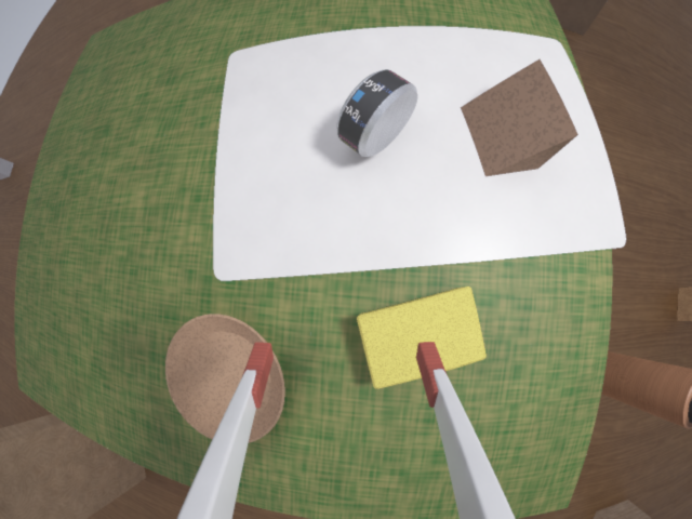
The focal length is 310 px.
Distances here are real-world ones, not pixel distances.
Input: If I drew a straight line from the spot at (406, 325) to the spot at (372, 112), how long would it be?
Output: ~7.0 inches
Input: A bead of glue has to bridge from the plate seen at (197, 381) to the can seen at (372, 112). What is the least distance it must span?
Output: ~7.6 inches
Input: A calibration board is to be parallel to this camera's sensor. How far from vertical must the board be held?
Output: ~82 deg
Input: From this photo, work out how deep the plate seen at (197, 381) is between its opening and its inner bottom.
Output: ~0.6 inches
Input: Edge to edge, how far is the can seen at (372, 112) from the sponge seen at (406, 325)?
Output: ~5.5 inches
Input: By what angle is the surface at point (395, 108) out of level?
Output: ~89 deg
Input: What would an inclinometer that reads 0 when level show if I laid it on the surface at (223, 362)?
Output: ~0 deg
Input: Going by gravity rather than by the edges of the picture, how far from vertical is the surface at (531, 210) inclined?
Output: ~90 deg
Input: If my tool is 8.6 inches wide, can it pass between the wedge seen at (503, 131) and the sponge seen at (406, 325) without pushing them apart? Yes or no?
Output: no
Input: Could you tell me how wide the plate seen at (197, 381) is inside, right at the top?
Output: ~5.4 inches
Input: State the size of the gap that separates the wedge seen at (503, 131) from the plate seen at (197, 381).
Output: ~10.9 inches
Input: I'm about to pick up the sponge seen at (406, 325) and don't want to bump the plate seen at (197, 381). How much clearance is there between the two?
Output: ~3.2 inches
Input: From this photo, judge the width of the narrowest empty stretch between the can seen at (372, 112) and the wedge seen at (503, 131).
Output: ~2.6 inches
